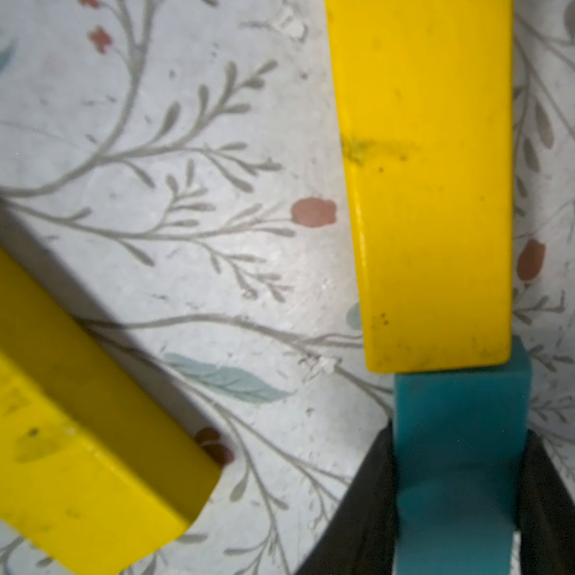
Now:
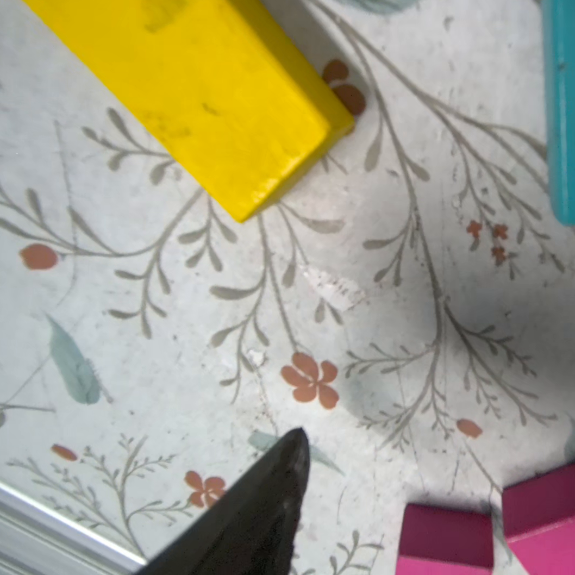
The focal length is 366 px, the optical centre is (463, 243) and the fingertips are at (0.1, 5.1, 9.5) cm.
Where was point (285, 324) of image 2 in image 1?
out of view
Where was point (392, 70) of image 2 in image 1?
[259, 437]
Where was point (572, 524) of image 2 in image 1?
out of view
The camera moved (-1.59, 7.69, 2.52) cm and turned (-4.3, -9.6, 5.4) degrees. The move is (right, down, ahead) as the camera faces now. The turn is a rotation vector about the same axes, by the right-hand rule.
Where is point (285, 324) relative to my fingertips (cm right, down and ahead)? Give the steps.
Same point in image 1: out of view, so can't triangulate
Depth ≈ 10.0 cm
Right of the camera = (x − centre x) × depth / focal length = (285 − 463) × 10.0 / 366 = -4.9 cm
Down from the camera = (y − centre y) × depth / focal length = (324 − 243) × 10.0 / 366 = 2.2 cm
From the fingertips = (right, down, depth) − fingertips = (-4.9, 2.2, 10.0) − (0.1, 5.1, 9.5) = (-5.0, -2.9, 0.5) cm
Would closing now pinch that exact spot? no
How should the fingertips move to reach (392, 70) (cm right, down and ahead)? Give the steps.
Same point in image 1: (259, 437)
Lens distortion: small, but non-square pixels can throw off triangulation
Depth ≈ 7.8 cm
Right of the camera ≈ -1.5 cm
Down from the camera ≈ -3.4 cm
From the fingertips = (right, down, depth) − fingertips = (-1.5, -3.4, 7.8) − (0.1, 5.1, 9.5) = (-1.6, -8.5, -1.7) cm
Would closing now pinch that exact spot? no
